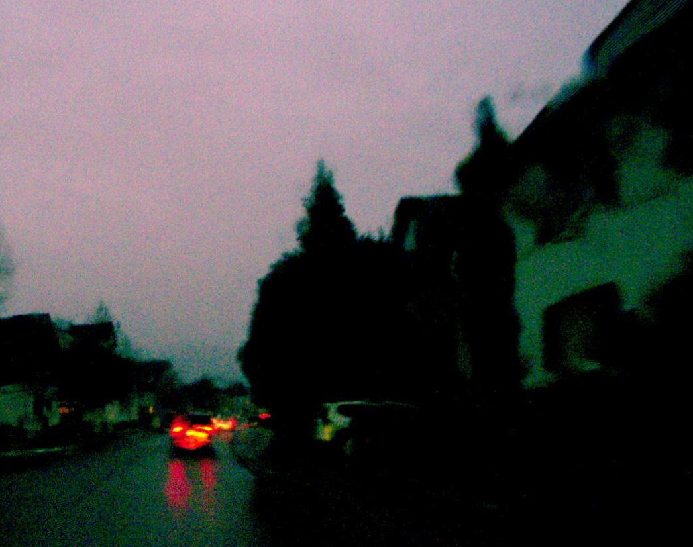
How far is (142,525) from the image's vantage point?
7.58m

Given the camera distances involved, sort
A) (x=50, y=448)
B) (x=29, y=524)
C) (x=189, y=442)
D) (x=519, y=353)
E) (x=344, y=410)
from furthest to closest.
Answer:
(x=50, y=448) → (x=189, y=442) → (x=344, y=410) → (x=519, y=353) → (x=29, y=524)

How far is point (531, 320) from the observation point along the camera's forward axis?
17073 mm

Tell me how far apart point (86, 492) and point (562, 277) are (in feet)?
36.3

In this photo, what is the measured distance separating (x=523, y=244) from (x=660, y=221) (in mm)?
4459

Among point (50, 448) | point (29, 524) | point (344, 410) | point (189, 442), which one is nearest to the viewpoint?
point (29, 524)

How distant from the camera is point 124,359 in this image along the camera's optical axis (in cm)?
4965

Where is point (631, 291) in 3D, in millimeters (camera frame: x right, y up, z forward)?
(4889, -488, 13919)

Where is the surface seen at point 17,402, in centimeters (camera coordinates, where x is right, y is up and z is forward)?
(-2580, -941, 4591)

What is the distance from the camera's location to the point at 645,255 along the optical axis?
13.6 meters

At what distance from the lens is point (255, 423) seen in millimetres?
66095

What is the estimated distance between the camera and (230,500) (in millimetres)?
10437

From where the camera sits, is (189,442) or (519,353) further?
(189,442)

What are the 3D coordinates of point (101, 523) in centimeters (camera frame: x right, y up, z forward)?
(-325, -328, 785)

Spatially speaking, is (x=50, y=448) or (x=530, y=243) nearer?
(x=530, y=243)

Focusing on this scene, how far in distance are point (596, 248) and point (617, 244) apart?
0.56m

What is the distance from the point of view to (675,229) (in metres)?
13.0

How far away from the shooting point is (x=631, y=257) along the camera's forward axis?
550 inches

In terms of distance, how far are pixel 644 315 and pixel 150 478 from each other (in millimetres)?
9714

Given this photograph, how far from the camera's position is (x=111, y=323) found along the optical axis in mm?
50015

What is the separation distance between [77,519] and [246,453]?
13.9 metres

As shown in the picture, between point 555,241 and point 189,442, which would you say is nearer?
point 555,241

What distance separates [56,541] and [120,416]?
70392mm
